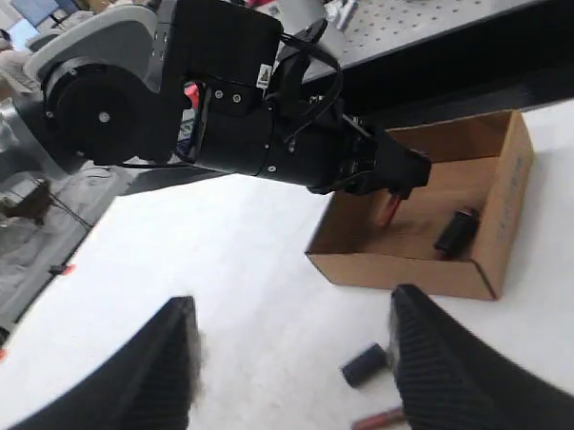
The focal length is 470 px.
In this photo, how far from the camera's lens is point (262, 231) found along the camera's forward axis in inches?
22.34

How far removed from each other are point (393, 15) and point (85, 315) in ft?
1.966

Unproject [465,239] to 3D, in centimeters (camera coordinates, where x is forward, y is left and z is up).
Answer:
(38.8, -14.7, -2.0)

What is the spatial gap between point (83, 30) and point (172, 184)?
66.7 centimetres

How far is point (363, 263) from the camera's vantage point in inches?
15.45

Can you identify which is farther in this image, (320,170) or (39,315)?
(39,315)

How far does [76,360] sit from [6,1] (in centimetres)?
491.9

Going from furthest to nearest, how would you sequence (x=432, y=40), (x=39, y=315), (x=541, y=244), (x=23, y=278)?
(x=23, y=278) > (x=39, y=315) > (x=432, y=40) > (x=541, y=244)

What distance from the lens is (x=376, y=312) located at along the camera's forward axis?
400 millimetres

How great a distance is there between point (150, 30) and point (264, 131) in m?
1.071

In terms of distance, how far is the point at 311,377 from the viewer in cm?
39.0

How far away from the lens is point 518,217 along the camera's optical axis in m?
0.389

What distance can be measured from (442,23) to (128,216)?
1.877 feet

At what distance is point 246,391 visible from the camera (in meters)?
0.415

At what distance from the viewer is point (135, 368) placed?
88mm

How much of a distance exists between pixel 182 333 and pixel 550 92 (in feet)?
1.613

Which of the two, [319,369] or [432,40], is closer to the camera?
[319,369]

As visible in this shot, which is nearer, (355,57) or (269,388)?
(269,388)

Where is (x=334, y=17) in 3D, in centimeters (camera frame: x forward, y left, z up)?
(74.7, -7.7, 32.0)

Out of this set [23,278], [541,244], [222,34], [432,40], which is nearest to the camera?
[222,34]

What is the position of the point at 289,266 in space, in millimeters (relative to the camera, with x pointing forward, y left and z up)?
(497, -3, -55)

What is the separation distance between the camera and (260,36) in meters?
0.284

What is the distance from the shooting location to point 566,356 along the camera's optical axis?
0.990 ft
